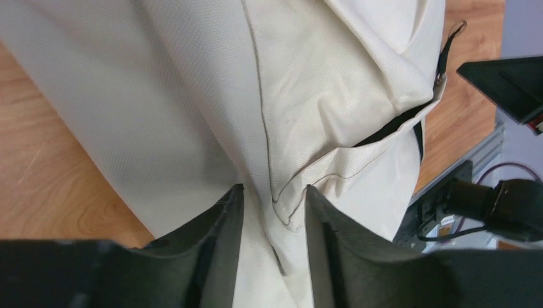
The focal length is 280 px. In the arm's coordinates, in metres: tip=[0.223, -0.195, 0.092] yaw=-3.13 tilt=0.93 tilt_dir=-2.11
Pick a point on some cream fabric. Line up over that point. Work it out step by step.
Cream fabric: at (212, 94)
Going straight down, the gripper lands at: (272, 188)
Offset right in the picture ≈ -0.038 m
Offset up in the picture ≈ 0.046 m
Picture right, in the arm's axes = (cos(yaw), sin(yaw)) = (cos(-3.13), sin(-3.13)) = (-1.000, -0.012)
Picture up, in the arm's axes = (-sin(yaw), cos(yaw)) = (0.012, -1.000)
Move = offset right × picture right + offset up × picture up = -0.038 × (-1.000, -0.012) + 0.046 × (0.012, -1.000) = (0.039, -0.046) m
New position = tip + move = (0.223, -0.195) + (0.039, -0.046) = (0.262, -0.241) m
Length of the move = √(0.039² + (-0.046)²) = 0.060 m
Lined up before the move (within 0.02 m)? 0.060 ≥ 0.02, so no
